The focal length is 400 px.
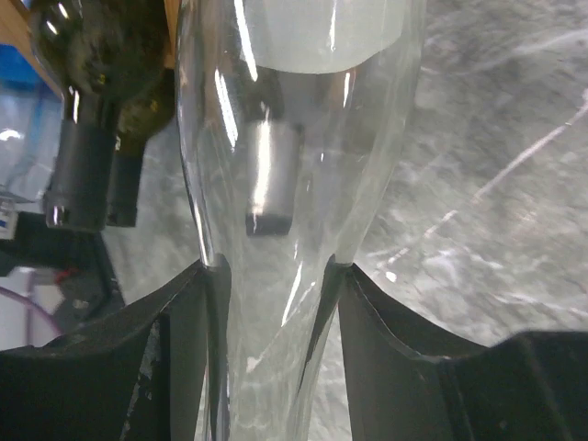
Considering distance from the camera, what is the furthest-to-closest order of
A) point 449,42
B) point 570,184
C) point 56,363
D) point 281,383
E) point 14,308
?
1. point 14,308
2. point 449,42
3. point 570,184
4. point 281,383
5. point 56,363

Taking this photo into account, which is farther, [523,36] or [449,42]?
[449,42]

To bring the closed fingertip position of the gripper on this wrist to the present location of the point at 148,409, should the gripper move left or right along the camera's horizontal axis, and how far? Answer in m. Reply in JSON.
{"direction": "left", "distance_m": 0.022}

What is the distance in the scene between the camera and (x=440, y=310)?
25.5cm

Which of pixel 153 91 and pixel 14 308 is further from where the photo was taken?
pixel 14 308

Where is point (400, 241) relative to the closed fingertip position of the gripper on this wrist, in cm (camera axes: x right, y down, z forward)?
(8.0, -0.4, 12.7)

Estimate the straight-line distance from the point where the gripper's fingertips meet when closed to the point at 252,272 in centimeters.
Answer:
2.2

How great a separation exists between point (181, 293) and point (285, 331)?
0.136 ft

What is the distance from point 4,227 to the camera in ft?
1.25

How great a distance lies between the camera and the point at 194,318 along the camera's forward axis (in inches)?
4.30

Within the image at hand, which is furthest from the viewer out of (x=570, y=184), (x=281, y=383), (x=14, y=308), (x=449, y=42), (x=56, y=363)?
(x=14, y=308)

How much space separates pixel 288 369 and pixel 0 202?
37.8cm

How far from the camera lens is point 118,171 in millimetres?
236

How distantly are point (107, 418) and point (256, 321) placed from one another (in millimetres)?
71

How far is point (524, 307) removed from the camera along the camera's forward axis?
23.1 cm

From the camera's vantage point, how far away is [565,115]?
235 millimetres

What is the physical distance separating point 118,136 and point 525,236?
25.0 cm

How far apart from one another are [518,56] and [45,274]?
54.9cm

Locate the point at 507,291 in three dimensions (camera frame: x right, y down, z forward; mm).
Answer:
(127, 42, 237)

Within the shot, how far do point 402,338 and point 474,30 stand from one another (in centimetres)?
26.8

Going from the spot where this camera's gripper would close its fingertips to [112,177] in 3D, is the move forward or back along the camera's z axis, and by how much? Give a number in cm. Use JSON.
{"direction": "forward", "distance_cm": 8.4}

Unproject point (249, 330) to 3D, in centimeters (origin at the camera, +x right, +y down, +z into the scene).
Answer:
(-1.5, 3.6, 13.0)

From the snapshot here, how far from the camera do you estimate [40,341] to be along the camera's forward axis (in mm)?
496

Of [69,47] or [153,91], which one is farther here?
[153,91]

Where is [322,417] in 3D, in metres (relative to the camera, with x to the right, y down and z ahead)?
(0.020, 0.142, 0.286)

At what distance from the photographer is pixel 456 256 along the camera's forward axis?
25.5 cm

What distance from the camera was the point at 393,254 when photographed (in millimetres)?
277
